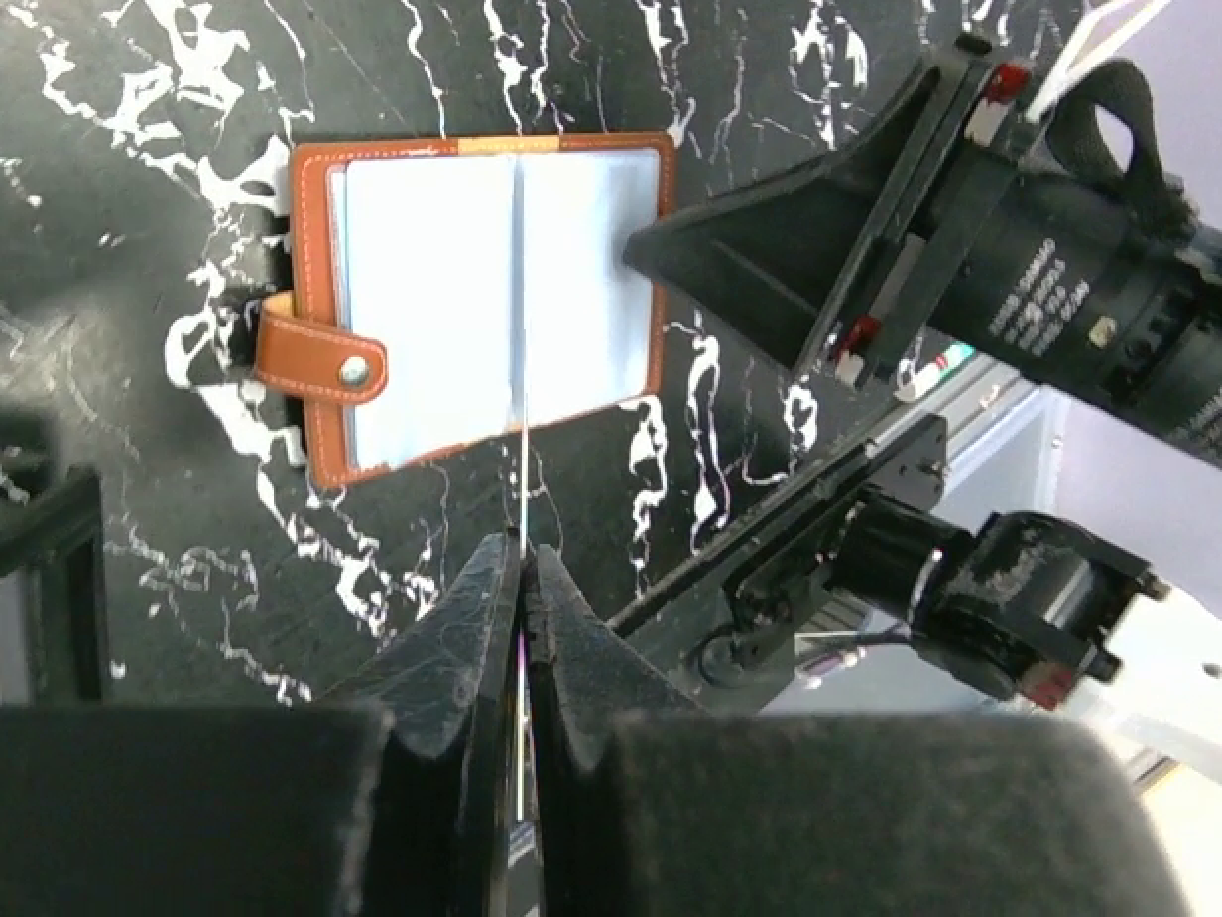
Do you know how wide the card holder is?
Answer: About 0.100 m
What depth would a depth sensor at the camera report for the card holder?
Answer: About 0.271 m
